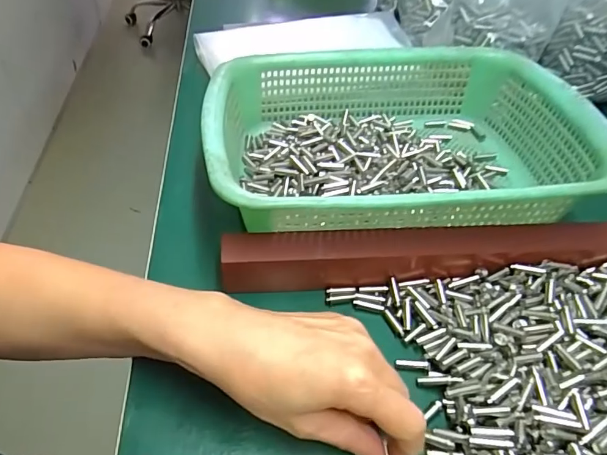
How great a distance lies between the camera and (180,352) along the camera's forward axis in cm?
23.0

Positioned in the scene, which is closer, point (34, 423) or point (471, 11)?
point (34, 423)

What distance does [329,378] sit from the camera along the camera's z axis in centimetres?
21.7

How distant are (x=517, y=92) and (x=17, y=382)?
0.59 meters

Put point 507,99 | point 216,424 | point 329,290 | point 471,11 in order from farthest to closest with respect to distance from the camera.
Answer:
point 471,11 > point 507,99 > point 329,290 > point 216,424

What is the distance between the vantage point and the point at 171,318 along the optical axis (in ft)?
0.77

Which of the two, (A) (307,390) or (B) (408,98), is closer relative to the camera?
(A) (307,390)

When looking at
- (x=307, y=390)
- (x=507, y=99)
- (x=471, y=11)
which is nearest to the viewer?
(x=307, y=390)

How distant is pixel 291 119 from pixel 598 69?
330mm

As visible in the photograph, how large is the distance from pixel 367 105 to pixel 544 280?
0.25 metres

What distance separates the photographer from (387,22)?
642mm

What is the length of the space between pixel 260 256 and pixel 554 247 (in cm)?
21.0

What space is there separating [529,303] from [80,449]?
46.2 centimetres

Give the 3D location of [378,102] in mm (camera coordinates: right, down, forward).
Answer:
(78, -131, 475)

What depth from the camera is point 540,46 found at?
0.51 meters

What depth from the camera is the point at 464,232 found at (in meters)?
0.33

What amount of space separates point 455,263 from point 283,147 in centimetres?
17.5

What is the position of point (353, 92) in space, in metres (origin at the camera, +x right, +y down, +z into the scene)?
(0.051, -0.139, 0.466)

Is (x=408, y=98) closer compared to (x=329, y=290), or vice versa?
(x=329, y=290)

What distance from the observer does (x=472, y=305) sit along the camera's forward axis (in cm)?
32.2

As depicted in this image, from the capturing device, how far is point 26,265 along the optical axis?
0.909 ft

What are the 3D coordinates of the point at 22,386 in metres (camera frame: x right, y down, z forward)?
(-0.305, 0.173, 0.461)

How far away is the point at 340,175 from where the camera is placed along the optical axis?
36.2 cm
